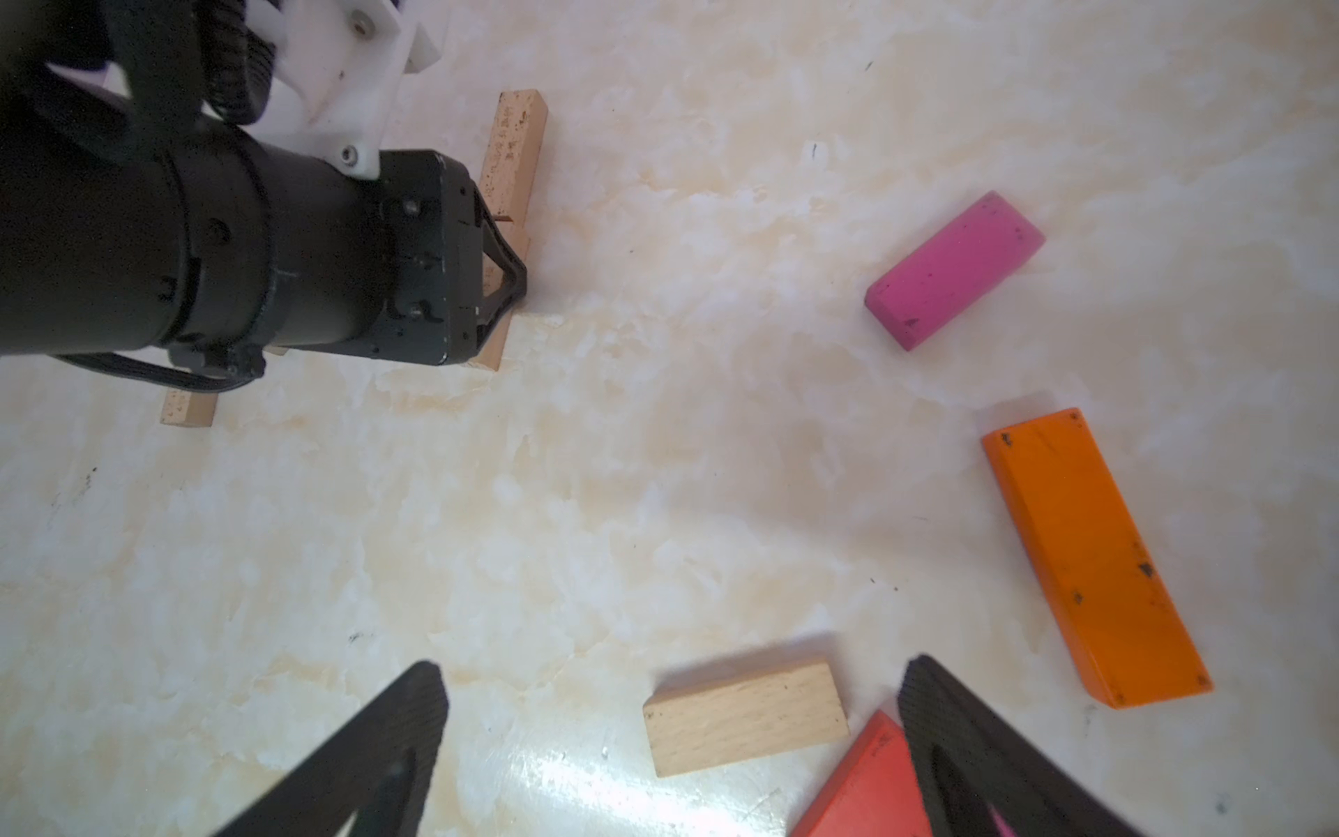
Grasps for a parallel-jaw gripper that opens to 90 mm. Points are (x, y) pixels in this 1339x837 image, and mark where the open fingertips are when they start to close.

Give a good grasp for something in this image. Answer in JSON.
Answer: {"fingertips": [[902, 236], [992, 328]]}

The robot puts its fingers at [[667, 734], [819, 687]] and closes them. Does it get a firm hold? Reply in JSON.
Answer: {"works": false, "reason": "too_narrow"}

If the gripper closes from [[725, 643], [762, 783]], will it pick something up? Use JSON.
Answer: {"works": true}

